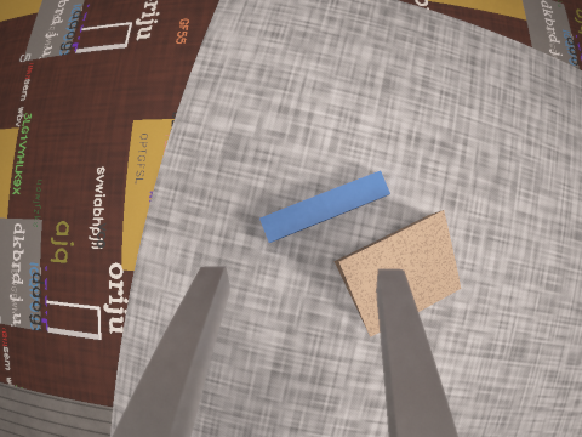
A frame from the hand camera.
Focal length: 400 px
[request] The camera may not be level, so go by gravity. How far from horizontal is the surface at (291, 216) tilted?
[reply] 0 degrees
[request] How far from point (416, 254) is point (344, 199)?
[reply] 2.3 in
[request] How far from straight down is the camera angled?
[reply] 6 degrees
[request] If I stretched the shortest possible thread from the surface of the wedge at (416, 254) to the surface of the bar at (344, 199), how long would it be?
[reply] 1.0 in
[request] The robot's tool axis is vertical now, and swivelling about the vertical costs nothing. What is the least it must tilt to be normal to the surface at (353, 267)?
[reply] 29 degrees
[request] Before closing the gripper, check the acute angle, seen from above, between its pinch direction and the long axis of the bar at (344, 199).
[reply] 23 degrees
